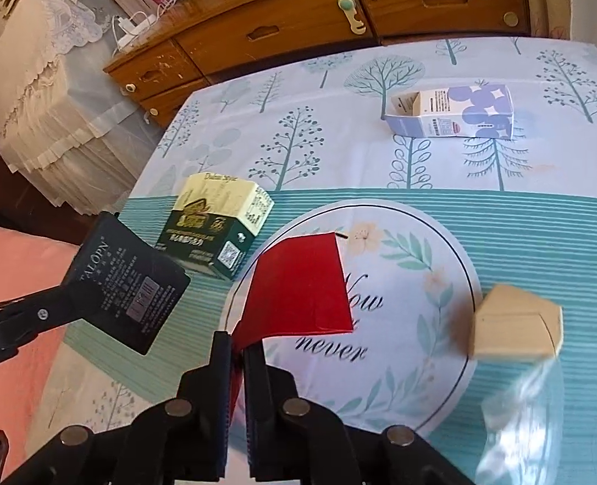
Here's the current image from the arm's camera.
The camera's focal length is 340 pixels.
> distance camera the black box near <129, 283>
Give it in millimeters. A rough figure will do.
177
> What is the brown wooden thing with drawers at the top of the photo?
A wooden dresser
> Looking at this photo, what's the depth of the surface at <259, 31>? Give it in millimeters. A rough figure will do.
662
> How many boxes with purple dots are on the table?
There is one box with purple dots.
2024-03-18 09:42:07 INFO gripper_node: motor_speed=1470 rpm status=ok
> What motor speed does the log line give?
1470 rpm
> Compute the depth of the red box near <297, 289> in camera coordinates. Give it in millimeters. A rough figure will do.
135
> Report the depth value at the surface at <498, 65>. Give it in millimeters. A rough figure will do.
289
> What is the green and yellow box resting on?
A patterned tablecloth
